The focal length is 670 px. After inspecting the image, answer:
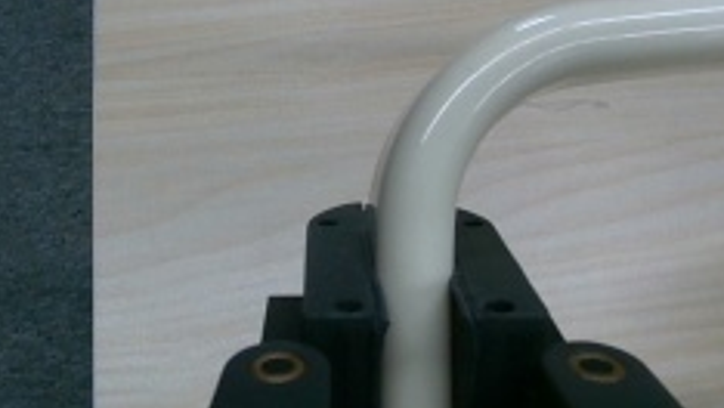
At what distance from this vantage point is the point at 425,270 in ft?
0.280

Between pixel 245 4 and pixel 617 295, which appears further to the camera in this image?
pixel 245 4

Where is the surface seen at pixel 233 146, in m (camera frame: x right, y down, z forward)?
(-0.049, -0.022, 0.255)

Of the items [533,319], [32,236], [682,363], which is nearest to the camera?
[533,319]

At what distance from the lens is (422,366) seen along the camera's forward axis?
0.273 feet

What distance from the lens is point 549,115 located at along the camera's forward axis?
275 mm

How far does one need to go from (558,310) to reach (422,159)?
0.176 meters

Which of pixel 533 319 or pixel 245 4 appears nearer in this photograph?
pixel 533 319

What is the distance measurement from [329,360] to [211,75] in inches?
8.20

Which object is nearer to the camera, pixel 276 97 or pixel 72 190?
pixel 276 97

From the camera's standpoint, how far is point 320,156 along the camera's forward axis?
0.845 ft

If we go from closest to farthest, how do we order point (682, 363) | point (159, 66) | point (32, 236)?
point (682, 363)
point (159, 66)
point (32, 236)

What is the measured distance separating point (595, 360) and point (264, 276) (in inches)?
6.91

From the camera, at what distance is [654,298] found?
0.823 ft

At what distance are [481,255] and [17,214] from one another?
90.8 centimetres

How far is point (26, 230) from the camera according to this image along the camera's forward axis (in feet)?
2.828

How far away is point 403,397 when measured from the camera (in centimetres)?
8.2

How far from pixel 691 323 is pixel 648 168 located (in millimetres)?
62

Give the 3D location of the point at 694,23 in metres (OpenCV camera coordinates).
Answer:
(0.044, -0.024, 0.089)

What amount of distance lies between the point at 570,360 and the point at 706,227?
0.726ft

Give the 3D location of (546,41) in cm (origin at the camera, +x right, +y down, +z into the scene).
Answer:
(2.4, -2.1, 8.9)

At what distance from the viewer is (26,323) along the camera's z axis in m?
0.818

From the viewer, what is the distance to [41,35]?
3.187 ft
